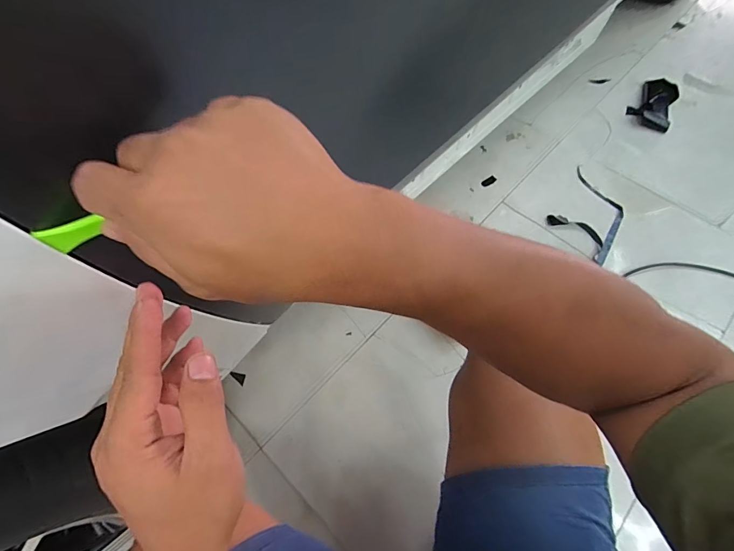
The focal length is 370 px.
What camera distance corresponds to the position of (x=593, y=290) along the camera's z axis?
201 mm

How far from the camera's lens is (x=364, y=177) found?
2.933 feet

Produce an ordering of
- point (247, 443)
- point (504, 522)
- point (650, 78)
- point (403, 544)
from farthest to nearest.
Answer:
point (650, 78) → point (247, 443) → point (403, 544) → point (504, 522)

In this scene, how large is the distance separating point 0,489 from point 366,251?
15.00 inches

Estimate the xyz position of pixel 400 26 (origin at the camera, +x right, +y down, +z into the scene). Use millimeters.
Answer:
(66, -496, 746)

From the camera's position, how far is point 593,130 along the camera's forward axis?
3.899 feet

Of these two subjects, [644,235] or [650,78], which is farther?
[650,78]

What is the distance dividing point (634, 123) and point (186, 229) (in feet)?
4.911

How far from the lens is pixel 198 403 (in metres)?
0.202

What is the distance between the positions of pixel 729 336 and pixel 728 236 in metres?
0.258

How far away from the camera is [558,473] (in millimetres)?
407

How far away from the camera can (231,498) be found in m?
0.205

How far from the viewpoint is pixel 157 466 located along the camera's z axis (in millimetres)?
187

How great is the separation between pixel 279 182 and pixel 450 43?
0.687 m

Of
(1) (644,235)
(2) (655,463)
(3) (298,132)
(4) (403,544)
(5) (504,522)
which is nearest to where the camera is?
(3) (298,132)

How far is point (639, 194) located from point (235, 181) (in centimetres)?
126.8

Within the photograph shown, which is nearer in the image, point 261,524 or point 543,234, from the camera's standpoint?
point 261,524

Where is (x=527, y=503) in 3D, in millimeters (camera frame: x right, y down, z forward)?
(173, 246, 404)

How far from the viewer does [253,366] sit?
33.49 inches

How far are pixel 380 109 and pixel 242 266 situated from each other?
775 millimetres

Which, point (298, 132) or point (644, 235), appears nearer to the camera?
point (298, 132)

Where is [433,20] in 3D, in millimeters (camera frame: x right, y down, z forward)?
(124, -476, 699)

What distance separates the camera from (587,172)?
1.109m
